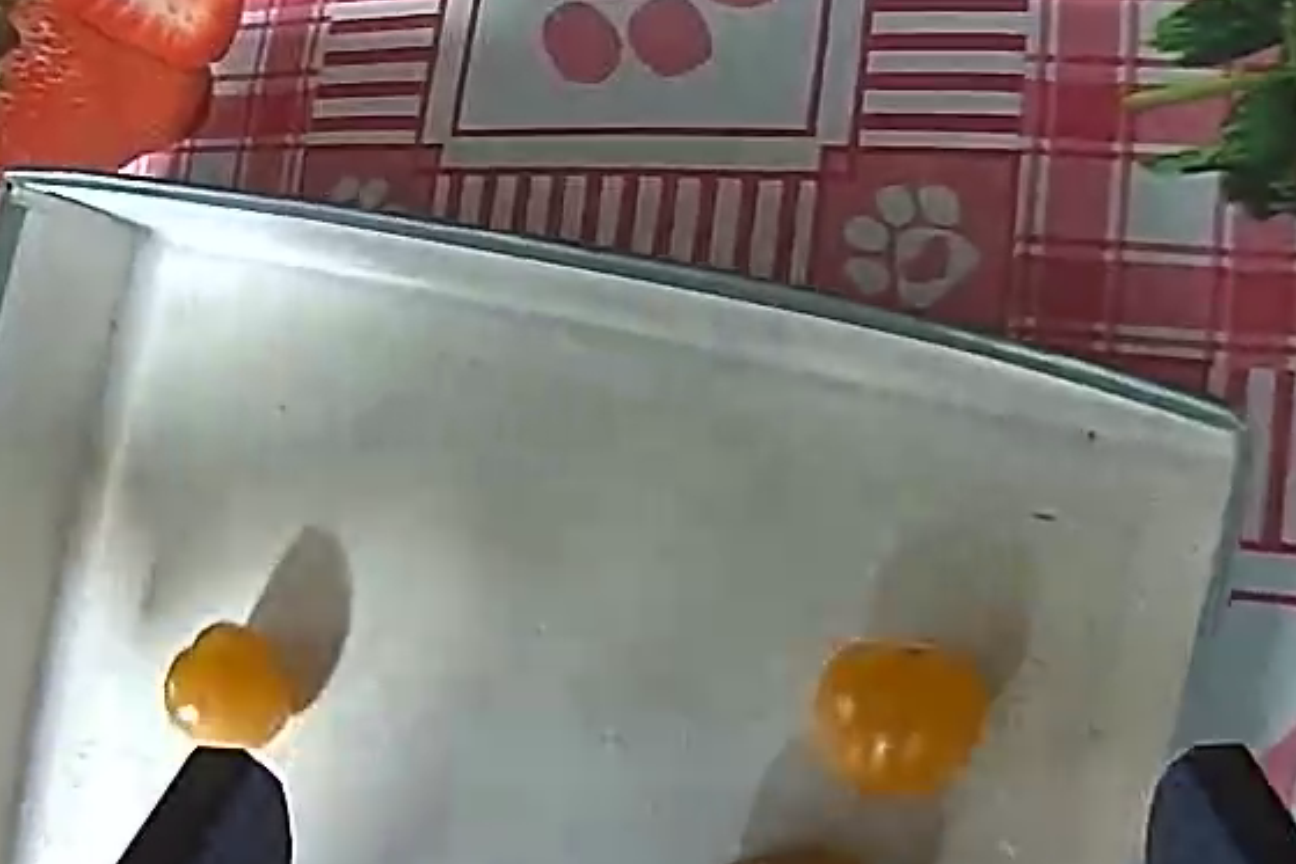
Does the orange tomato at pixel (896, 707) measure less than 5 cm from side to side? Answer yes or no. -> yes
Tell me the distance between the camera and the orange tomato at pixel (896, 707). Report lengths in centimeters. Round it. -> 18 cm
